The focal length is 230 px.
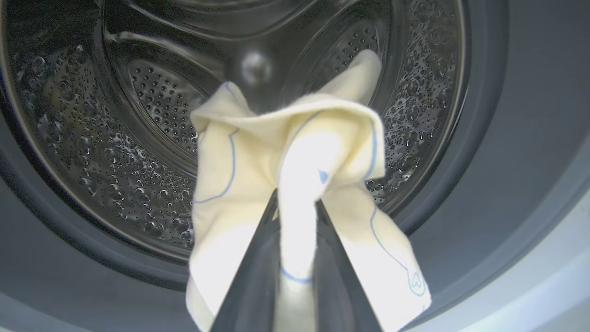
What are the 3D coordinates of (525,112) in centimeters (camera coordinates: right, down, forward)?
(11.6, -2.4, 10.9)

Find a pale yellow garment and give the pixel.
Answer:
[257, 152]

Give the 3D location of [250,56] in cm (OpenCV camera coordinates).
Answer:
(-7.3, -16.9, 36.7)

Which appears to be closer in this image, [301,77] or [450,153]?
[450,153]

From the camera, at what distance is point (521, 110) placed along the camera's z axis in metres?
0.11

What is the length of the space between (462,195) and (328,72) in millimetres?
322

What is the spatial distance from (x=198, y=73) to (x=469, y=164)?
381 mm

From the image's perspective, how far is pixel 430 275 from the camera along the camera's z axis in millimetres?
158

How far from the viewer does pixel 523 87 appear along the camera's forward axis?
0.11 metres

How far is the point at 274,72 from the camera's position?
1.272 feet

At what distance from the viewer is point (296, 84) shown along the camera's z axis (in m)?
0.41

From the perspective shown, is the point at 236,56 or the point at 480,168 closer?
the point at 480,168

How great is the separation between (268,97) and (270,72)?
0.04m

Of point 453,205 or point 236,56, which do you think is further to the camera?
point 236,56

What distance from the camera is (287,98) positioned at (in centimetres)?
41.4

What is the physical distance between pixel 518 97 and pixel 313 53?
1.075 feet

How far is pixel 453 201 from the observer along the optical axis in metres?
0.16

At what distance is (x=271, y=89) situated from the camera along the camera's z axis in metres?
0.40
